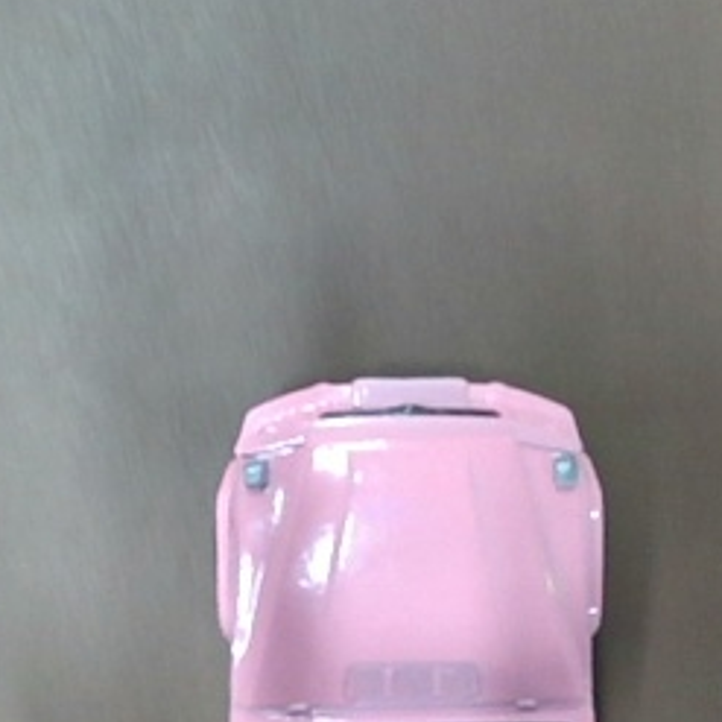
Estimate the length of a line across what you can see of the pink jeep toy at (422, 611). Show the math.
Physical size: about 4.9 cm
Edge pixels: (220, 619), (599, 605)
Size in the image = sqrt((599 - 220)^2 + (619 - 605)^2) = 379 px
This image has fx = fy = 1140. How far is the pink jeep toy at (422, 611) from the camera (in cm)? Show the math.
Depth = focal length * physical size / size in the image = 1140 * 4.9 / 379 = 14.7 cm
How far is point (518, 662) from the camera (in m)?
0.142
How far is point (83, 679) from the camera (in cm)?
17.1
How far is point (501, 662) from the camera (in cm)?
14.1
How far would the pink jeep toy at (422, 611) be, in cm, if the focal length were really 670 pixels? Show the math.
Depth = focal length * physical size / size in the image = 670 * 4.9 / 379 = 8.7 cm
